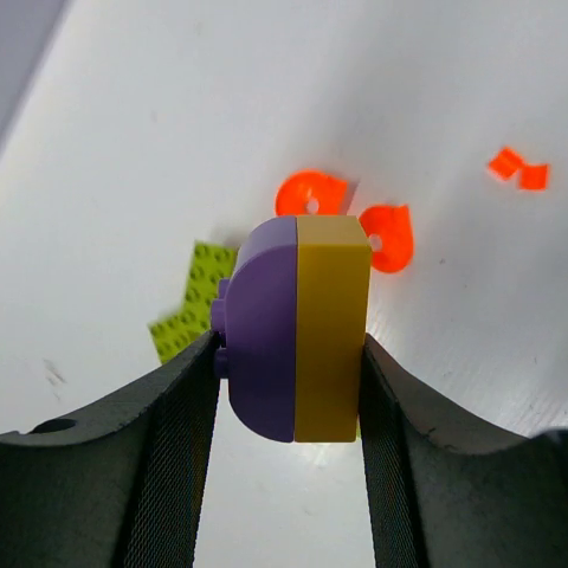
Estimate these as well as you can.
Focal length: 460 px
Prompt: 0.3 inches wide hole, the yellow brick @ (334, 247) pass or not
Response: no

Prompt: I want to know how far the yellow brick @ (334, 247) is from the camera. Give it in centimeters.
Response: That's 12.1 centimeters.

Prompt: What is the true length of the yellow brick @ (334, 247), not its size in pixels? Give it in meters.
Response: Estimated 0.068 meters.

